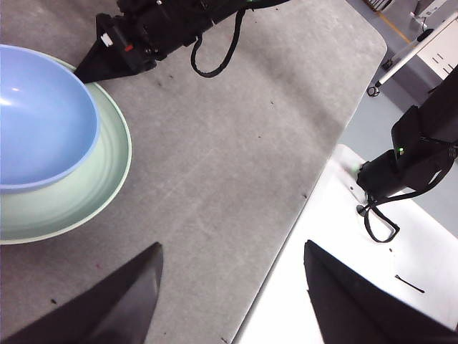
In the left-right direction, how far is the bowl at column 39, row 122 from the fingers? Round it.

left 19cm

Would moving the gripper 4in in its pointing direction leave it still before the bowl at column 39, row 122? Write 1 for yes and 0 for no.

1

